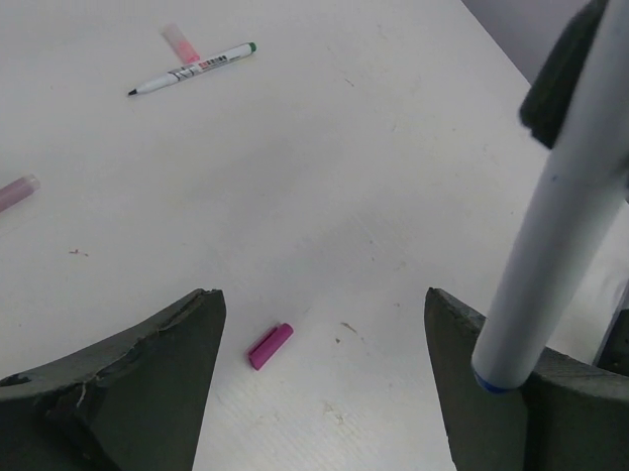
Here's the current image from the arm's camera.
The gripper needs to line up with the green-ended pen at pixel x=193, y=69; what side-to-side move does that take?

Left by 4.6 in

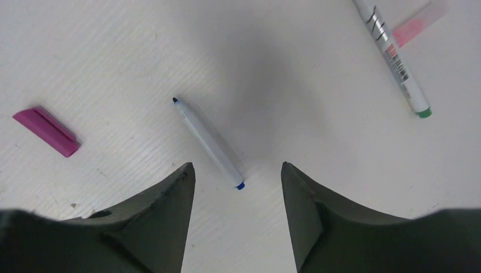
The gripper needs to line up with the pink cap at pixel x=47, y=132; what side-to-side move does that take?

Left by 5.2 in

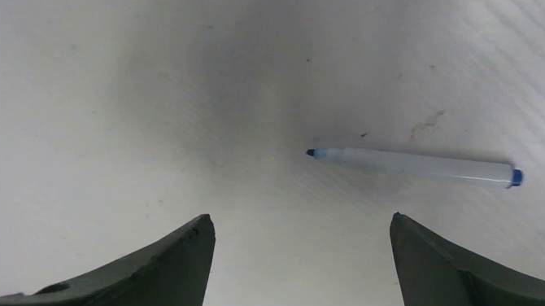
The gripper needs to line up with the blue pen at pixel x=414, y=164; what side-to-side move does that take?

Right by 1.8 in

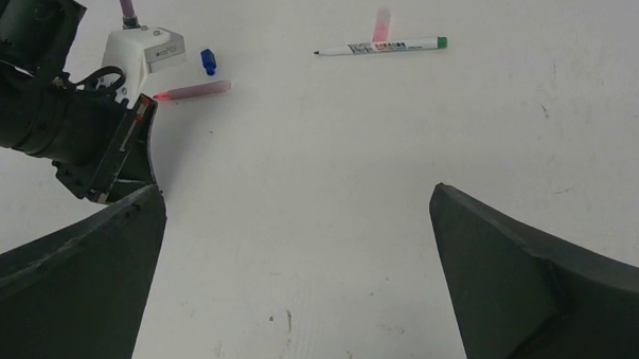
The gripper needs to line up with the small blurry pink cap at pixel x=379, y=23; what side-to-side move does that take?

Right by 3.2 in

